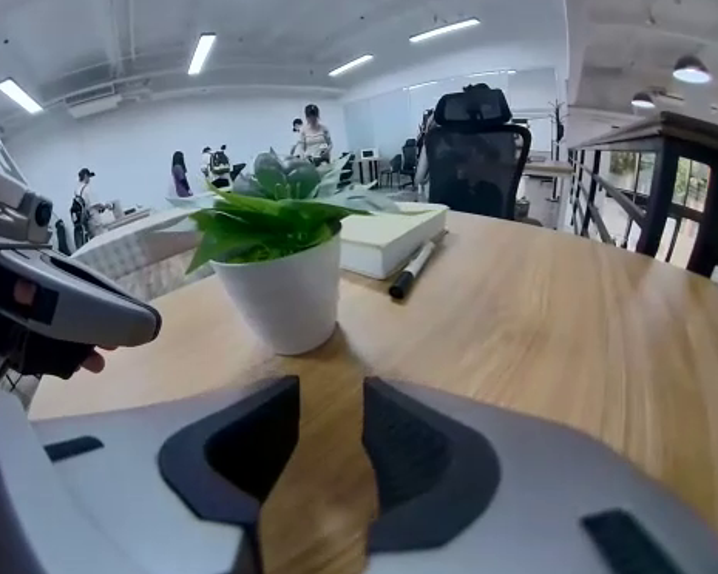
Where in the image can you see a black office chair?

(x=476, y=145)

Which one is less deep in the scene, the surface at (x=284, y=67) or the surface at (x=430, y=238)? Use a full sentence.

Out of the surface at (x=284, y=67) and the surface at (x=430, y=238), closest to the camera is the surface at (x=430, y=238).

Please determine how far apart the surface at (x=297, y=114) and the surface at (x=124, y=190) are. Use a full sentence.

The distance from the surface at (x=297, y=114) to the surface at (x=124, y=190) is 419.6 centimeters.

